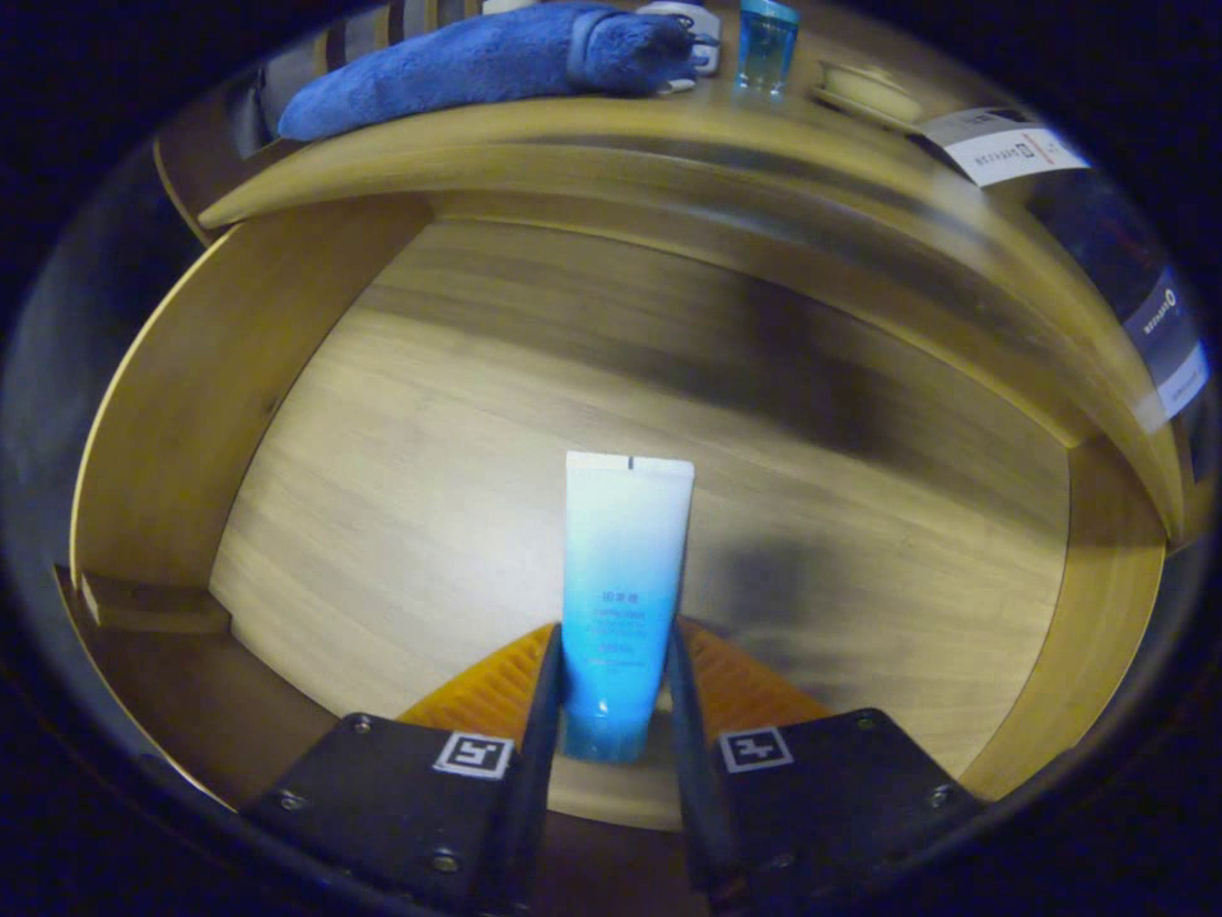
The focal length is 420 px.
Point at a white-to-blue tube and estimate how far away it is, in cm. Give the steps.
Position in the image: (626, 488)
Endpoints: (562, 604), (674, 613)
Apparent size = √((674 - 562)² + (613 - 604)²) = 112 px
Physical size ≈ 3.5 cm
Distance = focal length · physical size / apparent size = 420 · 3.5 / 112 = 13.1 cm
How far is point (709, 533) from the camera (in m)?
0.16
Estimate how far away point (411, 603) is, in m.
0.15
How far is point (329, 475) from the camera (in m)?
0.16
